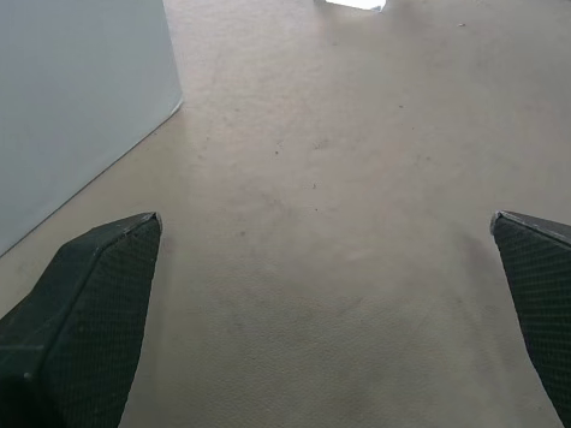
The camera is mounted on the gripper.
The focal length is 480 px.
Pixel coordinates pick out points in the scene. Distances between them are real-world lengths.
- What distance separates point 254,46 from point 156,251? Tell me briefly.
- Somewhere around 9.7 centimetres.
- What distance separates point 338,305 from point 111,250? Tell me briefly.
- Somewhere around 5.0 centimetres.
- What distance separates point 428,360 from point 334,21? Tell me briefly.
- Somewhere around 13.7 centimetres.
